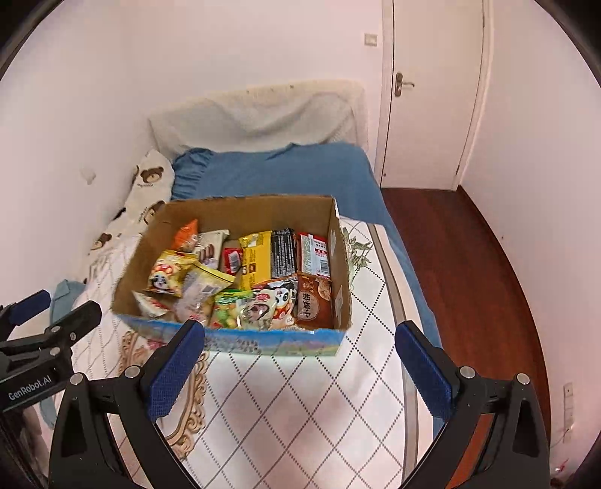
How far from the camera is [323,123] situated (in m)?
1.364

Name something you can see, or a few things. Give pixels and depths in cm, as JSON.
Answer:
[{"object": "white door", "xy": [431, 94], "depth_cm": 117.6}, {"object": "brown biscuit pack", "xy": [313, 301], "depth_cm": 36.0}]

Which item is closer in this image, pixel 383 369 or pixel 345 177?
pixel 383 369

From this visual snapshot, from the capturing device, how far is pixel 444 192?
6.030ft

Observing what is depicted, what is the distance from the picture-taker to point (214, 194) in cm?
119.1

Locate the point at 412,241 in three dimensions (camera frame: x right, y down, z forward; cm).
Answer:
(78.3, -9.3, 148.4)

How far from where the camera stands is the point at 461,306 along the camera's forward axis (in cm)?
114.4

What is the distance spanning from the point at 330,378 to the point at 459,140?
2058mm

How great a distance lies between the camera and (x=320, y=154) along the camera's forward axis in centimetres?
137.1

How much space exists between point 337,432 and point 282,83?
5.408 feet

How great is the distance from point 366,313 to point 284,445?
0.245 m

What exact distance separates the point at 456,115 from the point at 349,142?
0.937 m

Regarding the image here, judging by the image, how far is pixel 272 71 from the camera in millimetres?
1138

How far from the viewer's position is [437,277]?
1288mm

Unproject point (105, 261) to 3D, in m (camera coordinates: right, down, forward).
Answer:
(-0.529, 0.019, 0.483)

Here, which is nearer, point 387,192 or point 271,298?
point 271,298

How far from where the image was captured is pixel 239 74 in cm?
113.2

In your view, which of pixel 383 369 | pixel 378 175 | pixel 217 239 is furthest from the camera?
pixel 378 175
